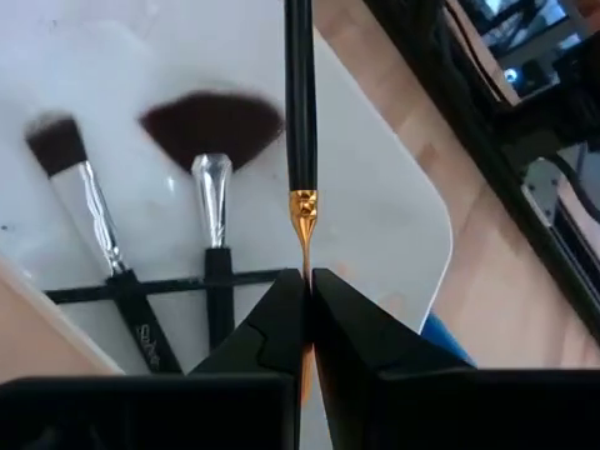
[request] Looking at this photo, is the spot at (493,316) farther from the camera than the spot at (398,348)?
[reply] Yes.
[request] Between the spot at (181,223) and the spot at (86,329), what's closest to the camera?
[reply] spot at (86,329)
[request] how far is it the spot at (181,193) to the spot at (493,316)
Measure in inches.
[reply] 10.7
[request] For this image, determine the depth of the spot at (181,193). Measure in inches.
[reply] 7.7
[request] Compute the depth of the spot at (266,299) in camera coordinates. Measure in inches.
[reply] 3.4
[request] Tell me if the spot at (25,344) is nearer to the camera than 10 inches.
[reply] Yes.
